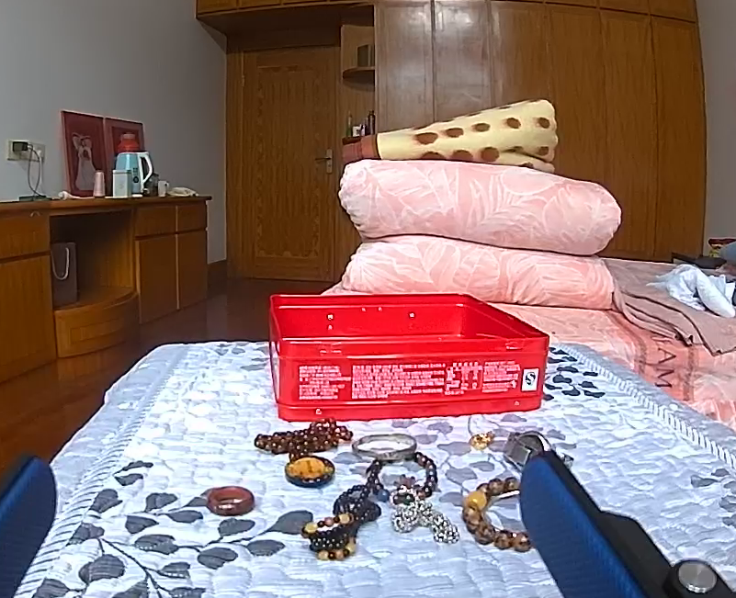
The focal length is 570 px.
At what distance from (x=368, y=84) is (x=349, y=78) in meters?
0.15

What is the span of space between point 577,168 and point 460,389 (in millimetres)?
3445

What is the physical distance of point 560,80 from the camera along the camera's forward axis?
11.262 feet

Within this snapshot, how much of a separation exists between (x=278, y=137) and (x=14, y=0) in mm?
2532

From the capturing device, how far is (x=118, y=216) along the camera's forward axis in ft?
7.77

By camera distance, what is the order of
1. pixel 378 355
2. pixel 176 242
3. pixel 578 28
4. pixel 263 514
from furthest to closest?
pixel 578 28 > pixel 176 242 > pixel 378 355 > pixel 263 514

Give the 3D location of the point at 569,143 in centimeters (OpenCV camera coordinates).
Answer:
(135.7, -101.6, 350.2)

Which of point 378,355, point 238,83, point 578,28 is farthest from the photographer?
point 238,83

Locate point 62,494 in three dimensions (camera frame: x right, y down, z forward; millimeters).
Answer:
(-188, 125, 302)

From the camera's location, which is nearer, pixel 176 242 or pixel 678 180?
pixel 176 242

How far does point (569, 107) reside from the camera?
3457mm

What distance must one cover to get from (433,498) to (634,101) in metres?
3.80

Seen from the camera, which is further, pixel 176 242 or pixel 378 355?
pixel 176 242

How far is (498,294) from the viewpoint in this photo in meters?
1.25

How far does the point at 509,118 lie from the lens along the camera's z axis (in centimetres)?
127.2

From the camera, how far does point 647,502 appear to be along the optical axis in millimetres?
328

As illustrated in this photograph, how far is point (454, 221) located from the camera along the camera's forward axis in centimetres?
124.0

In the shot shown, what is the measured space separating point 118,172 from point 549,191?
79.06 inches

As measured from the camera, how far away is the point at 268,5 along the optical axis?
11.910 feet

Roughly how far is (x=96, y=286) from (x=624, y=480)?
2462 millimetres

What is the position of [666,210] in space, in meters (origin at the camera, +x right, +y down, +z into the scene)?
(2.053, -0.589, 3.448)

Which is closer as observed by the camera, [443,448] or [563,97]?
[443,448]

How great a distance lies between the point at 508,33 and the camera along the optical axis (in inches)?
134.89
